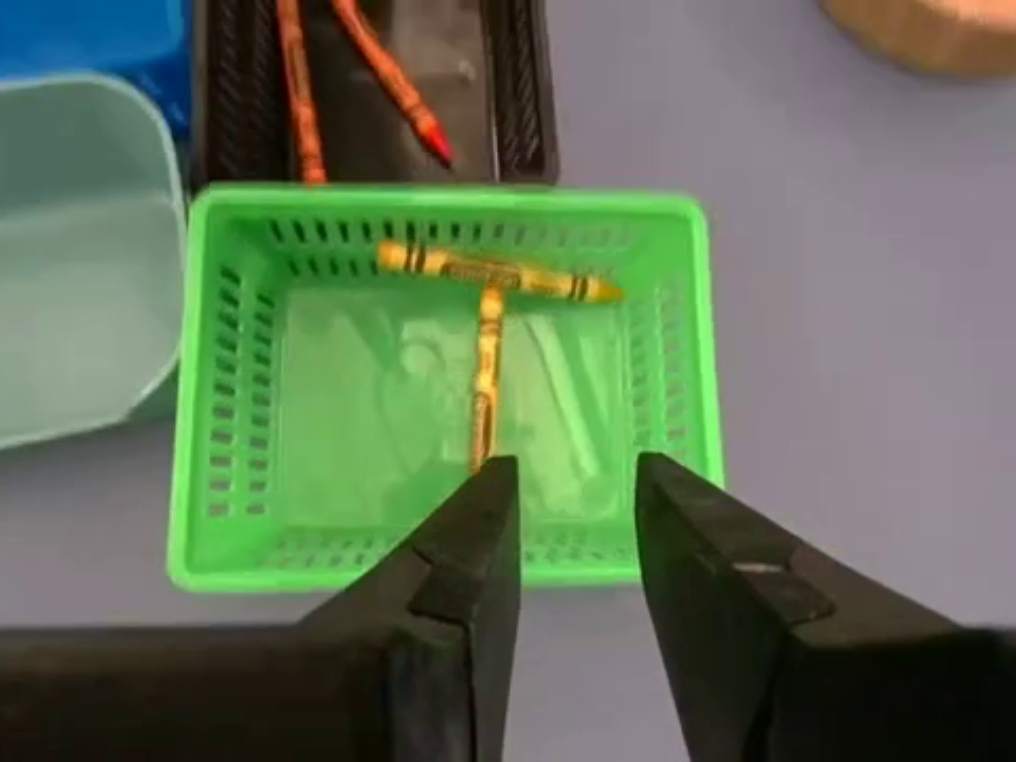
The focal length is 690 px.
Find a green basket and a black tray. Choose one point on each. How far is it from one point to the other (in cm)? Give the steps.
Green basket: at (441, 403), depth ≈ 25.0 cm
Black tray: at (367, 77), depth ≈ 27.4 cm
Offset in the image plane ≈ 13.3 cm
Depth offset = 27.4 − 25.0 = 2.4 cm
Distance = √(offset in the image plane² + depth offset²) = √(13.3² + 2.4²) = 13.5 cm
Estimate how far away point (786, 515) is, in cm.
25.3
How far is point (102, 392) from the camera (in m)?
0.245
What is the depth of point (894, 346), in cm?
26.7
